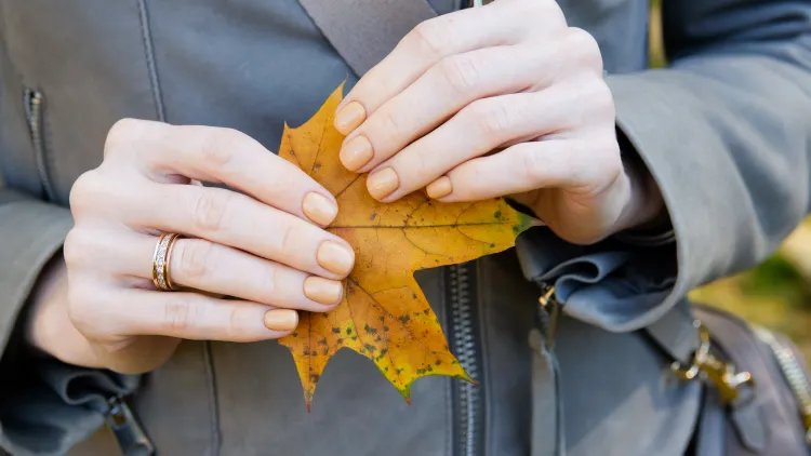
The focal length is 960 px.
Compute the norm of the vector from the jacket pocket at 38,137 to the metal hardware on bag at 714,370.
29.9 cm
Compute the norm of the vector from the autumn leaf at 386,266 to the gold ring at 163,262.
7.1 cm
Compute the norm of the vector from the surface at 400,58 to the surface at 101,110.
12.6 cm
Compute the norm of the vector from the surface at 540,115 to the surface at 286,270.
9.3 cm
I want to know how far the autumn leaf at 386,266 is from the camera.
30.3 cm
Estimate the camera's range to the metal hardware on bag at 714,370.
41.8 cm
